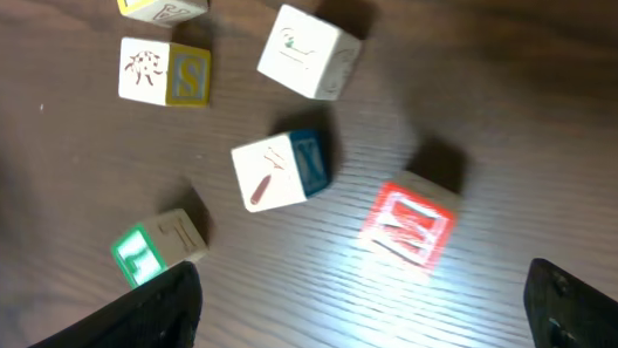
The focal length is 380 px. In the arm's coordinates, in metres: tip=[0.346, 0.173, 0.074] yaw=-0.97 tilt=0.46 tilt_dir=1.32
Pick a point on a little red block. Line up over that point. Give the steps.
Little red block: pixel (409, 225)
Where the gripper would land: (402, 232)
Error right in the picture: about 0.002 m
Error up in the picture: about 0.003 m
Picture right, in the arm's axes = (cos(yaw), sin(yaw)) = (cos(-0.97), sin(-0.97)) = (0.565, -0.825)
Picture up, in the arm's axes = (-sin(yaw), cos(yaw)) = (0.825, 0.565)
Move = error right * picture right + error up * picture up = 0.002 * (0.565, -0.825) + 0.003 * (0.825, 0.565) = (0.004, 0.000) m
New position = tip + move = (0.346, 0.173) + (0.004, 0.000) = (0.350, 0.173) m
Length of the move = sqrt(0.004^2 + 0.000^2) = 0.004 m
Lined up already (within 0.02 m)? 0.004 < 0.02, so yes
